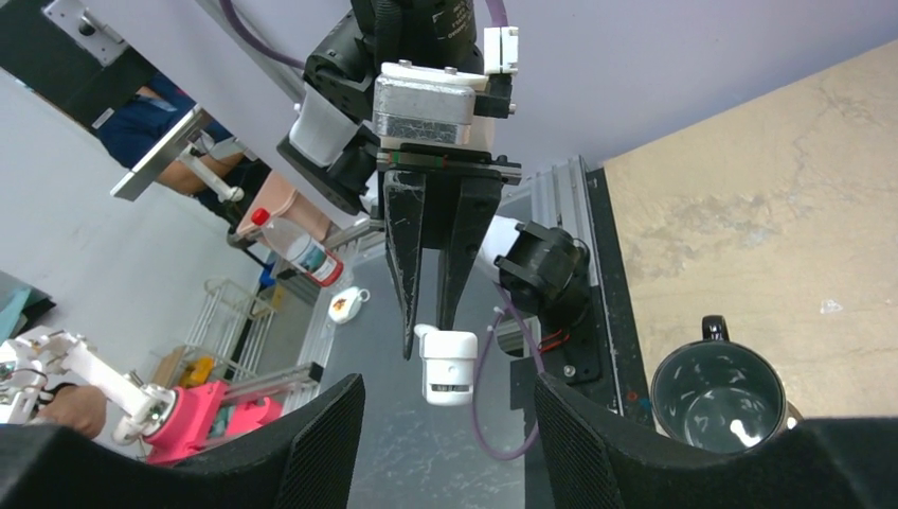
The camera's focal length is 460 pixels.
**Question:** Is the dark blue mug located on the left relative to the gripper in this image?
**Answer:** no

**Question:** How far is the dark blue mug in front of your fingers, counting only the direction they point (inches)? Use a full sentence.
**Answer:** The forward distance from the fingertips along the gripper's pointing direction to the dark blue mug is 5.4 in.

